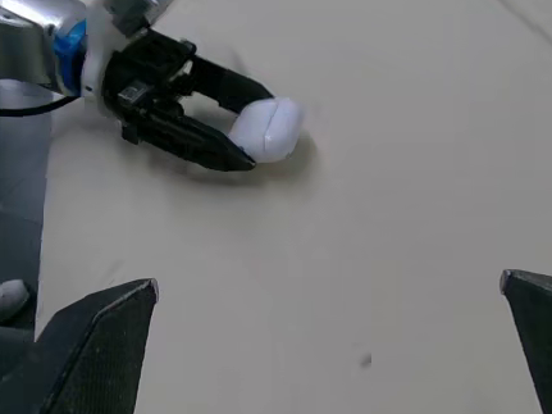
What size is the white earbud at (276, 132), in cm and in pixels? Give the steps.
Physical size ≈ 4.0 cm
Edge pixels: (242, 112), (296, 144)
Apparent size = √((296 - 242)² + (144 - 112)²) = 63 px
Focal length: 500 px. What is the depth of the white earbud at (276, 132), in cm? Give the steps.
Depth = focal length × physical size / apparent size = 500 × 4.0 / 63 = 31.7 cm
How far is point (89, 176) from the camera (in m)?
0.340
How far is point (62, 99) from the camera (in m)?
0.379
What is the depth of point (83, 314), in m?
0.077
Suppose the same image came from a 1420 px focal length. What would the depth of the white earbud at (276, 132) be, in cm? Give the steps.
Depth = focal length × physical size / apparent size = 1420 × 4.0 / 63 = 90.2 cm
